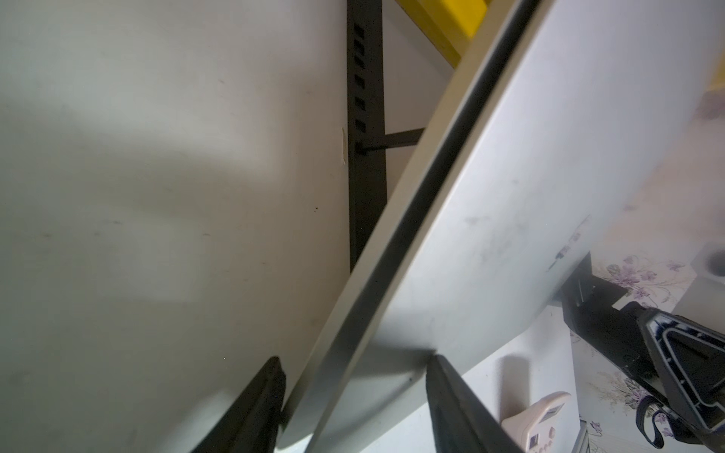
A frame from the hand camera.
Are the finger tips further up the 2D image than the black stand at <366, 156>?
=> No.
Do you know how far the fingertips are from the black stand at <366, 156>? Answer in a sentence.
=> From the end effector fingertips to the black stand at <366, 156> it is 10.8 centimeters.
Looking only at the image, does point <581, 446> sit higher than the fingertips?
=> No.
